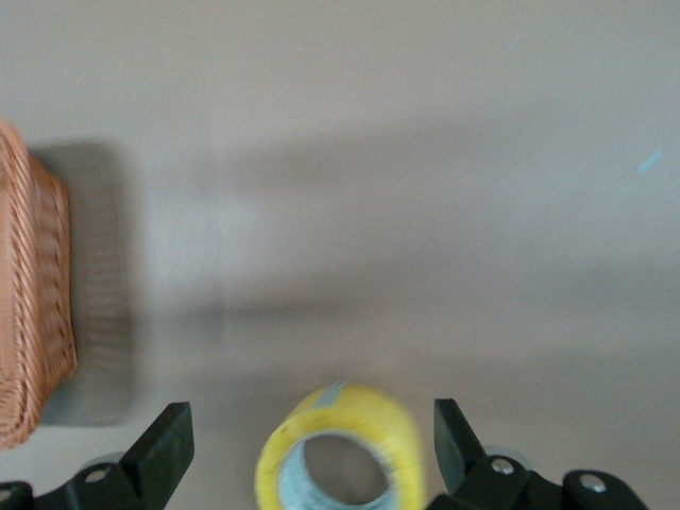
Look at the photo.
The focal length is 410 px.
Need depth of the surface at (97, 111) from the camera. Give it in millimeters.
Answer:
350 millimeters
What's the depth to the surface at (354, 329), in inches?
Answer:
11.8 inches
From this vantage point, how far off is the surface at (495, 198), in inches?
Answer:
11.0 inches
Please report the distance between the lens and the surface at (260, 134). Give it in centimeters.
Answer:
31.6 centimeters
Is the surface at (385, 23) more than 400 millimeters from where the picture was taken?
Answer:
no
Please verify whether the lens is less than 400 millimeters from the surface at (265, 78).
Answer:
yes
